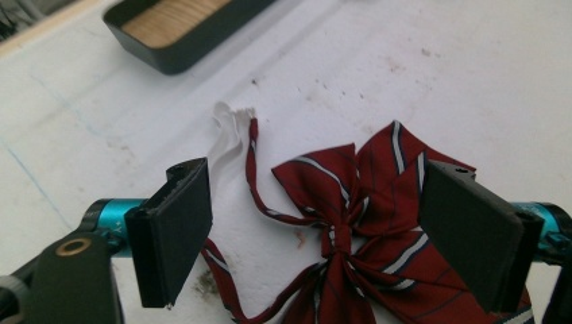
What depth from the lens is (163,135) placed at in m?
0.22

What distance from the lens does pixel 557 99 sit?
0.678 ft

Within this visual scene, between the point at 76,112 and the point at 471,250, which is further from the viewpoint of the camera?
the point at 76,112

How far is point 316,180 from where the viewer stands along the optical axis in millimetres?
177

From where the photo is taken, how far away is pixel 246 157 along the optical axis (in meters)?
0.20

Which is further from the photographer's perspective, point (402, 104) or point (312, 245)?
point (402, 104)

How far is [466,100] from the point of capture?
0.699 feet

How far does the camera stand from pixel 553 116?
0.20 metres

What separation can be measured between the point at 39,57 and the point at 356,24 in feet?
1.04

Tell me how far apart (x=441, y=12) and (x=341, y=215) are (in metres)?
0.23

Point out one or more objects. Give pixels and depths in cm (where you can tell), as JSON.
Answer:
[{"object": "striped bow tie", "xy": [364, 196]}, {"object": "tray", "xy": [167, 57], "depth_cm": 24.1}]

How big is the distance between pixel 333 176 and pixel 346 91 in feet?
0.27

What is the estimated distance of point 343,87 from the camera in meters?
0.23

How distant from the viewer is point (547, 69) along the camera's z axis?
8.73 inches

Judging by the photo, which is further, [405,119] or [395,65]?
[395,65]

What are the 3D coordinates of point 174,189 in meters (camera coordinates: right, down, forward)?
(-0.030, 0.008, 0.078)

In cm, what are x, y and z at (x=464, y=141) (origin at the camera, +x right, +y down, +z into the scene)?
(12.1, -1.3, 19.6)

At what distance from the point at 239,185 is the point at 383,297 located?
0.352 feet
